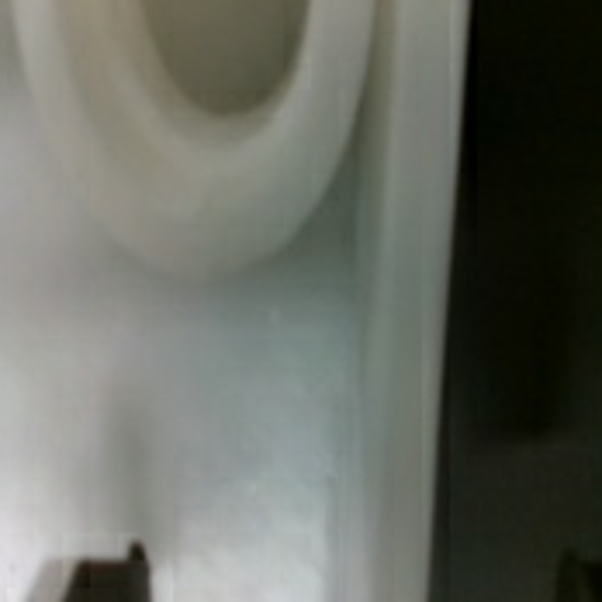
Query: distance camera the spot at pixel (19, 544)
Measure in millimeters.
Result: Close to 97 millimeters.
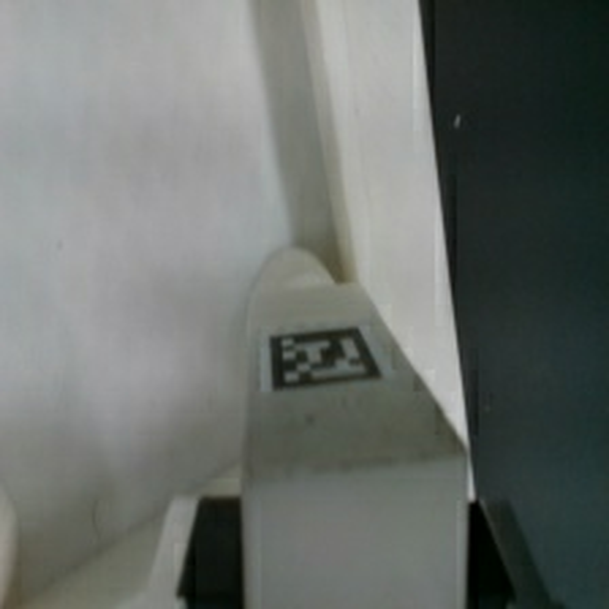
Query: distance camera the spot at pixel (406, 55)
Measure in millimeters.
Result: Close to 116 millimeters.
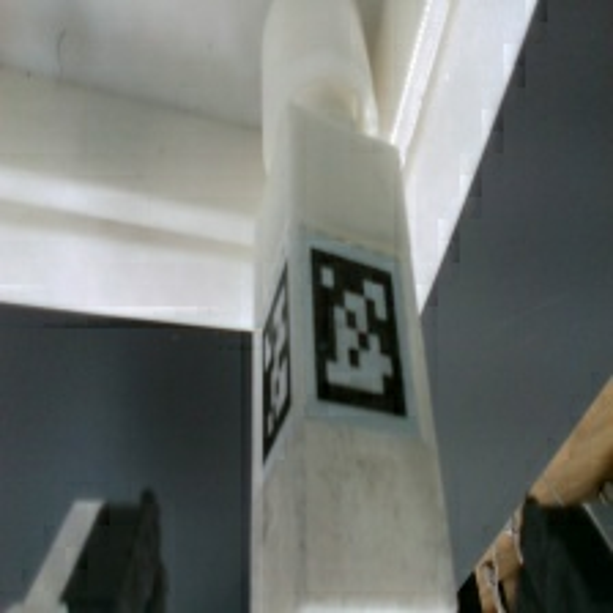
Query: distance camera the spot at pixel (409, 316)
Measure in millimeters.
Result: Close to 94 millimeters.
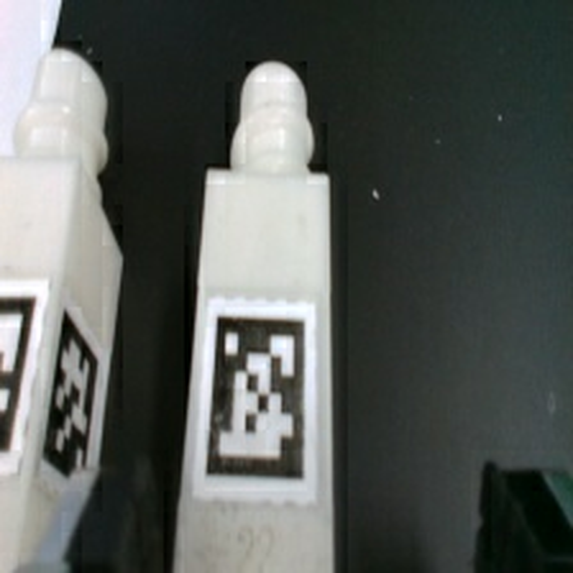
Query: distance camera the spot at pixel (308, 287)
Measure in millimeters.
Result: Close to 91 millimeters.
